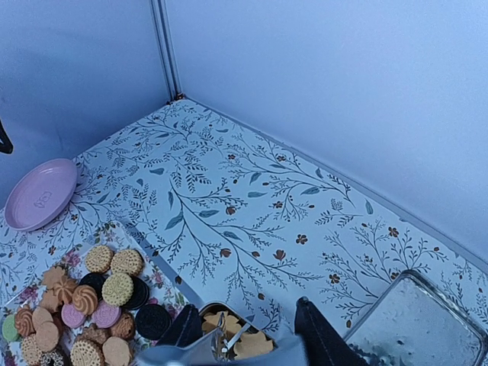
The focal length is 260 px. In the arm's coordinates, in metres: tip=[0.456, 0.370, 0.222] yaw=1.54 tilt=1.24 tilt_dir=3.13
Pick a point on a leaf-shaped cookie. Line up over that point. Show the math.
Leaf-shaped cookie: at (255, 345)
Where the gripper would land: (257, 365)
Error right in the picture ≈ -0.002 m
Error up in the picture ≈ 0.017 m
Picture right, in the arm's axes = (cos(yaw), sin(yaw)) = (cos(1.54), sin(1.54)) = (0.031, 1.000)
Picture up, in the arm's axes = (-sin(yaw), cos(yaw)) = (-1.000, 0.031)
Move = error right * picture right + error up * picture up = -0.002 * (0.031, 1.000) + 0.017 * (-1.000, 0.031) = (-0.017, -0.001) m
Goal = tip + move = (0.456, 0.370) + (-0.017, -0.001) = (0.439, 0.369) m
Length of the move = sqrt((-0.017)^2 + (-0.001)^2) = 0.017 m
Already lined up (within 0.02 m)? 0.017 < 0.02, so yes
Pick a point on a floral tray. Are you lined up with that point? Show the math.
Floral tray: at (112, 234)
Where the gripper would land: (257, 365)
Error right in the picture ≈ -0.224 m
Error up in the picture ≈ 0.181 m
Picture right, in the arm's axes = (cos(yaw), sin(yaw)) = (cos(1.54), sin(1.54)) = (0.031, 1.000)
Picture up, in the arm's axes = (-sin(yaw), cos(yaw)) = (-1.000, 0.031)
Move = error right * picture right + error up * picture up = -0.224 * (0.031, 1.000) + 0.181 * (-1.000, 0.031) = (-0.188, -0.218) m
Goal = tip + move = (0.456, 0.370) + (-0.188, -0.218) = (0.268, 0.152) m
Length of the move = sqrt((-0.188)^2 + (-0.218)^2) = 0.288 m
Lined up (within 0.02 m)? 0.288 >= 0.02, so no
